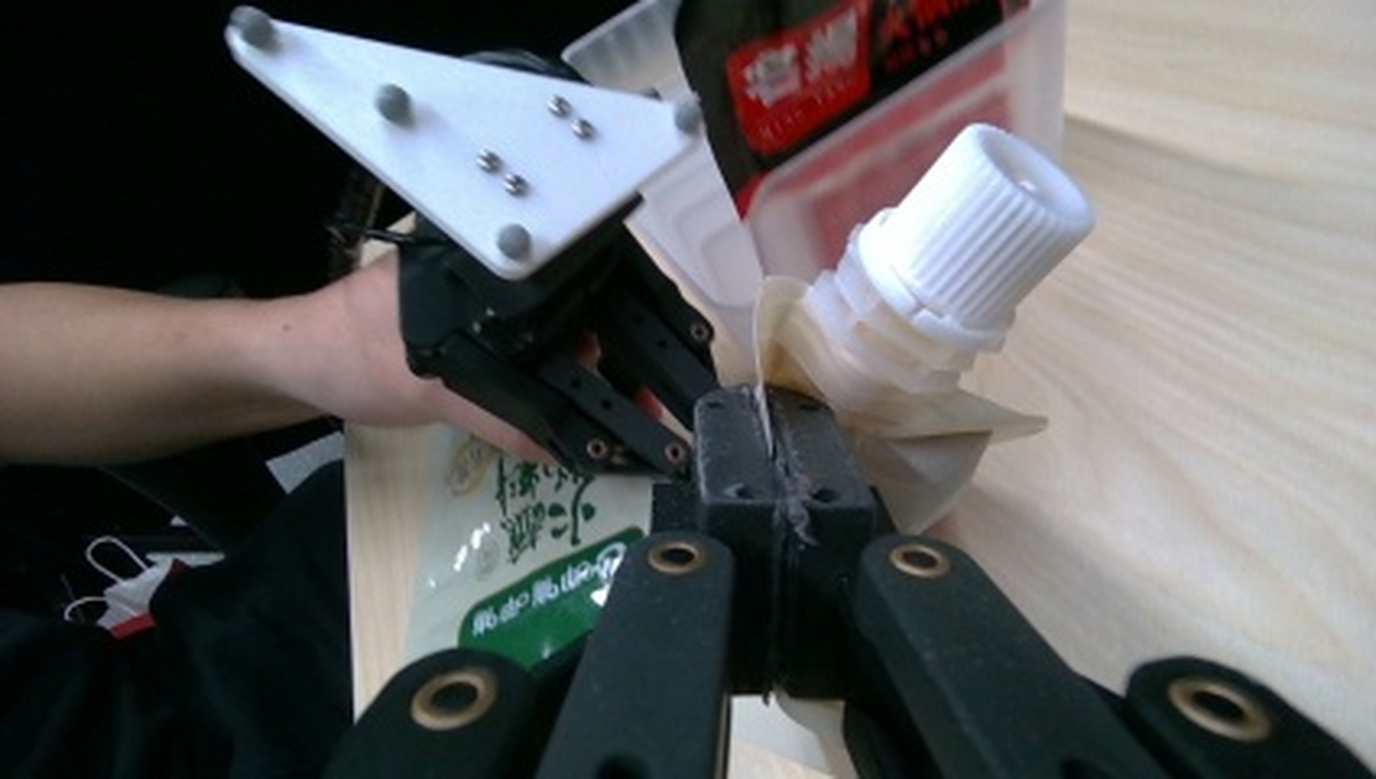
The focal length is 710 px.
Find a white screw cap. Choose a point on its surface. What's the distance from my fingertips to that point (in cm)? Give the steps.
Where the fingertips would meet: at (742, 430), depth ≈ 11.2 cm
White screw cap: at (991, 219), depth ≈ 8.2 cm
Ahead = object depth − fingertip depth = 8.2 − 11.2 = -3.0 cm
Right of the fingertips ≈ 2.7 cm
Down from the fingertips ≈ -2.6 cm
Total distance = √(ahead² + right² + down²) = √((-3.0)² + 2.7² + (-2.6)²) = 4.8 cm
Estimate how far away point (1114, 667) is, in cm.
16.4
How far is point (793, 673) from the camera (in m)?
0.077
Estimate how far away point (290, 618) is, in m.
0.371
